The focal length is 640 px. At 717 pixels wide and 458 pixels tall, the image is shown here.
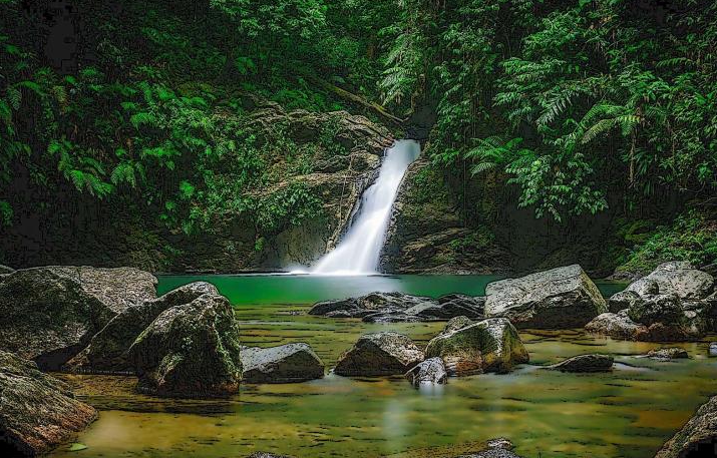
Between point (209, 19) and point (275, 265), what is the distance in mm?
10434

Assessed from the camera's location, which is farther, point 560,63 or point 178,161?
point 178,161

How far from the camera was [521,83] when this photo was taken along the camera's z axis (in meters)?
16.7

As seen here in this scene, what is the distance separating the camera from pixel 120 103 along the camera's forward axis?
19.2m

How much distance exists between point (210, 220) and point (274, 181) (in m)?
2.36

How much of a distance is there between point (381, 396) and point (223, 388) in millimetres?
1038

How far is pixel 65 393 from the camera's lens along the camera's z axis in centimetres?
356

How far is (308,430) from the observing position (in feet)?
11.1

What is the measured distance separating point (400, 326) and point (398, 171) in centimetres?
1270

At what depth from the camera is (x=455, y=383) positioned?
4.63 m

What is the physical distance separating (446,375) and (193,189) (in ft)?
50.8

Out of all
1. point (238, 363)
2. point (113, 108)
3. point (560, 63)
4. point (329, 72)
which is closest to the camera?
point (238, 363)

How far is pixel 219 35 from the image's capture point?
914 inches

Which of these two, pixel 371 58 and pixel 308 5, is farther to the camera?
pixel 371 58

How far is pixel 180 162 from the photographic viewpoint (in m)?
19.8

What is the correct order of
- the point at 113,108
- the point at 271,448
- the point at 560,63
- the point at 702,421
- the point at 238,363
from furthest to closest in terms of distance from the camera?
the point at 113,108
the point at 560,63
the point at 238,363
the point at 271,448
the point at 702,421

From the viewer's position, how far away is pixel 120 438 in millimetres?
3130

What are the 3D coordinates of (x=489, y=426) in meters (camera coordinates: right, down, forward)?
(0.71, 1.06, 3.47)

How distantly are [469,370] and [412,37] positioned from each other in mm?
16661

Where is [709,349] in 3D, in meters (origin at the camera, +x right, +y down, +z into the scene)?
(3.27, 1.12, 6.05)

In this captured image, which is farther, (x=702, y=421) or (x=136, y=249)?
(x=136, y=249)

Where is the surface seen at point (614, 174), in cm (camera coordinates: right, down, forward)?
(643, -136, 1626)

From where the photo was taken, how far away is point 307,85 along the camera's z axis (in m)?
24.1
